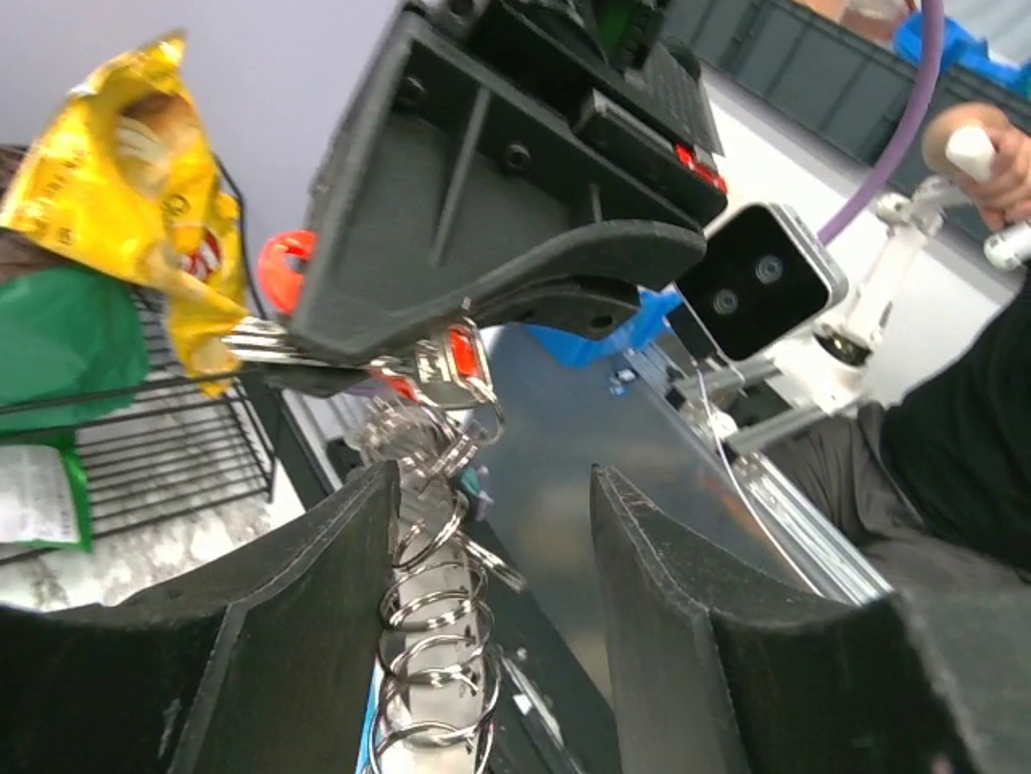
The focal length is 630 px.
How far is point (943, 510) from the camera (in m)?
0.934
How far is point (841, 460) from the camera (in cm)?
105.4
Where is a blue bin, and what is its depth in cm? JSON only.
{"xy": [574, 350], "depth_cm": 87.7}
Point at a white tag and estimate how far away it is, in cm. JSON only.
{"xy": [37, 507], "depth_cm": 44.3}
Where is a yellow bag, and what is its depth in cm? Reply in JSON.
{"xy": [116, 189], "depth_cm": 37.0}
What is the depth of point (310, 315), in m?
0.113
